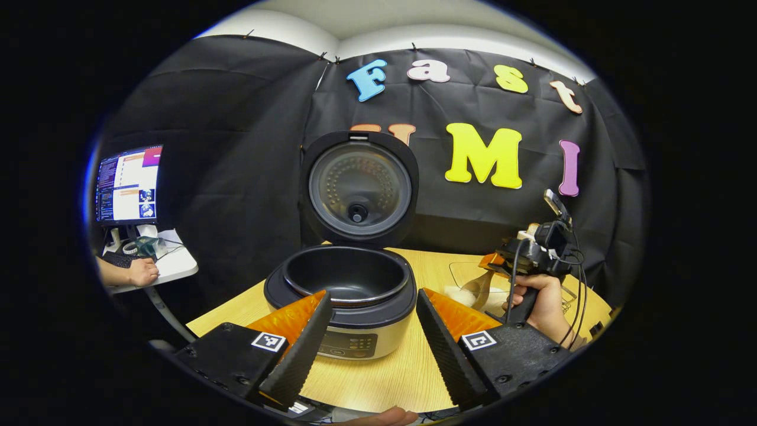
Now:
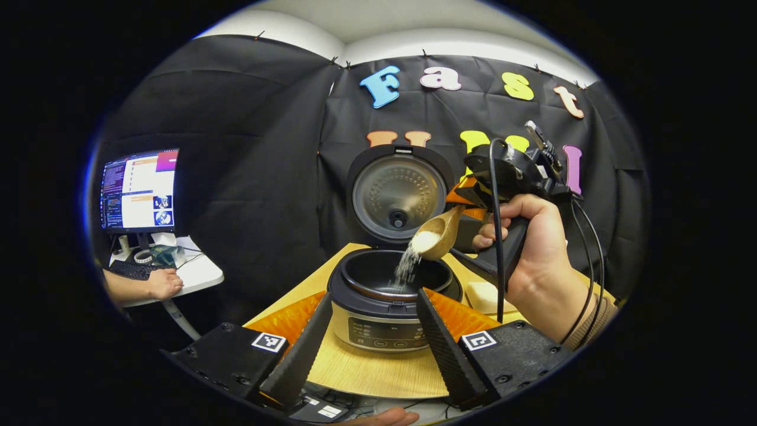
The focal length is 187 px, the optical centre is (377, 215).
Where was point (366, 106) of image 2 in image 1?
[352, 100]
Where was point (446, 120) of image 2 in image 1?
[432, 113]
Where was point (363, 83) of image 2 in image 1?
[350, 77]
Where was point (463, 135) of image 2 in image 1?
[450, 127]
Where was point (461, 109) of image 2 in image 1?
[449, 101]
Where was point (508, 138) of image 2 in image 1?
[499, 131]
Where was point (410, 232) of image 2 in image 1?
[371, 227]
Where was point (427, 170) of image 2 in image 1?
[387, 158]
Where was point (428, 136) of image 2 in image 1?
[412, 129]
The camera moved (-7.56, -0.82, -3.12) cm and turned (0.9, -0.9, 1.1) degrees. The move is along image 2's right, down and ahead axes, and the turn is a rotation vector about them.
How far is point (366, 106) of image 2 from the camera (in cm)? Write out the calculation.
Match in image 1: (352, 100)
Lens distortion: too large to triangulate
Depth by eye ~ 84.5 cm
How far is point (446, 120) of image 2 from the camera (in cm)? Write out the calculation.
Match in image 1: (432, 113)
Lens distortion: too large to triangulate
Depth by eye ~ 71.6 cm
